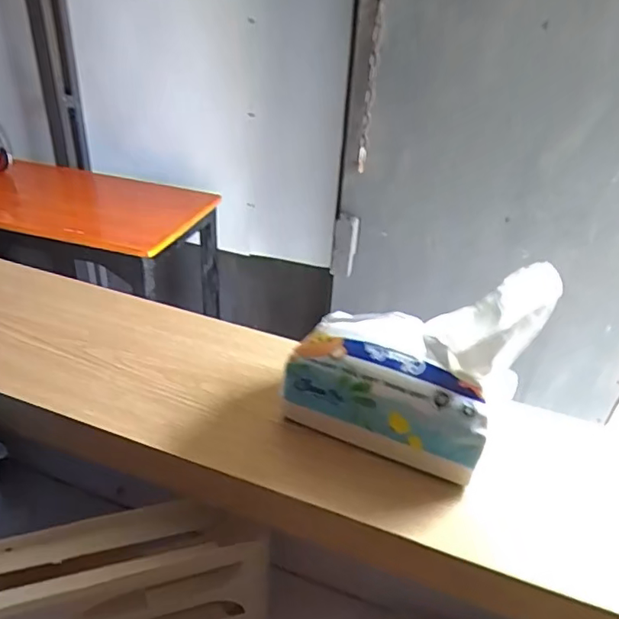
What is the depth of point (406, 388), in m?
0.400
